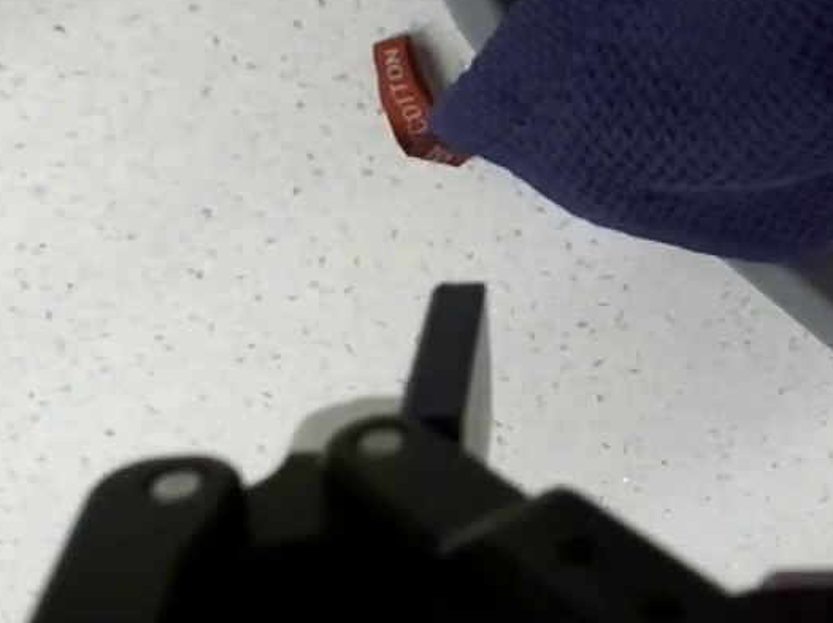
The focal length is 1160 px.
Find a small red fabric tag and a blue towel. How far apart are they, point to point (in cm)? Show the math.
Small red fabric tag: at (400, 83), depth ≈ 28.9 cm
Blue towel: at (808, 24), depth ≈ 22.4 cm
Difference across the image ≈ 8.9 cm
Depth difference = 28.9 − 22.4 = 6.5 cm
Distance = √(difference across the image² + depth difference²) = √(8.9² + 6.5²) = 11.0 cm
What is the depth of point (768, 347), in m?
0.356
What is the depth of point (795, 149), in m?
0.250
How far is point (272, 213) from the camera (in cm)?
31.6
